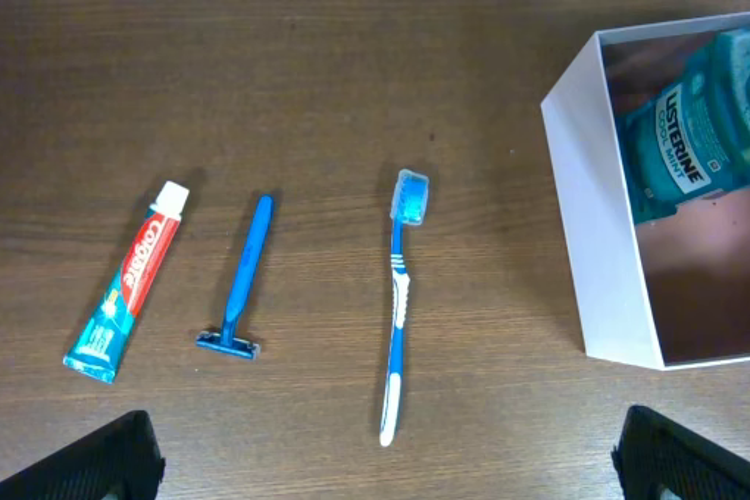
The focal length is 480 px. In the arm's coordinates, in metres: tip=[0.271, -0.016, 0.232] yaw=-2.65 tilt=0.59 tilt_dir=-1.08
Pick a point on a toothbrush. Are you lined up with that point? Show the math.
Toothbrush: pixel (412, 190)
Going straight down, the gripper lands at: (388, 360)
Error right in the picture ≈ 0.015 m
Error up in the picture ≈ 0.118 m
Picture right, in the arm's axes = (cos(yaw), sin(yaw)) = (cos(-2.65), sin(-2.65)) = (-0.882, -0.472)
Picture up, in the arm's axes = (-sin(yaw), cos(yaw)) = (0.472, -0.882)
Move = error right × picture right + error up × picture up = 0.015 × (-0.882, -0.472) + 0.118 × (0.472, -0.882) = (0.042, -0.111) m
New position = tip + move = (0.271, -0.016) + (0.042, -0.111) = (0.313, -0.127) m
Distance to move = √(0.042² + (-0.111)²) = 0.119 m
Lined up (within 0.02 m)? 0.119 ≥ 0.02, so no
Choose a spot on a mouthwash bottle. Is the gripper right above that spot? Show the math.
Mouthwash bottle: pixel (716, 138)
Going straight down, the gripper lands at: (388, 360)
Error right in the picture ≈ 0.158 m
Error up in the picture ≈ 0.114 m
Picture right, in the arm's axes = (cos(yaw), sin(yaw)) = (cos(-2.65), sin(-2.65)) = (-0.882, -0.472)
Picture up, in the arm's axes = (-sin(yaw), cos(yaw)) = (0.472, -0.882)
Move = error right × picture right + error up × picture up = 0.158 × (-0.882, -0.472) + 0.114 × (0.472, -0.882) = (-0.086, -0.175) m
New position = tip + move = (0.271, -0.016) + (-0.086, -0.175) = (0.185, -0.191) m
Distance to move = √((-0.086)² + (-0.175)²) = 0.195 m
Lined up (within 0.02 m)? 0.195 ≥ 0.02, so no
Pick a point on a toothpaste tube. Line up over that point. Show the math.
Toothpaste tube: pixel (94, 355)
Going straight down, the gripper lands at: (388, 360)
Error right in the picture ≈ -0.197 m
Error up in the picture ≈ 0.001 m
Picture right, in the arm's axes = (cos(yaw), sin(yaw)) = (cos(-2.65), sin(-2.65)) = (-0.882, -0.472)
Picture up, in the arm's axes = (-sin(yaw), cos(yaw)) = (0.472, -0.882)
Move = error right × picture right + error up × picture up = -0.197 × (-0.882, -0.472) + 0.001 × (0.472, -0.882) = (0.174, 0.092) m
New position = tip + move = (0.271, -0.016) + (0.174, 0.092) = (0.445, 0.076) m
Distance to move = √(0.174² + 0.092²) = 0.197 m
Lined up before moving (within 0.02 m)? 0.197 ≥ 0.02, so no
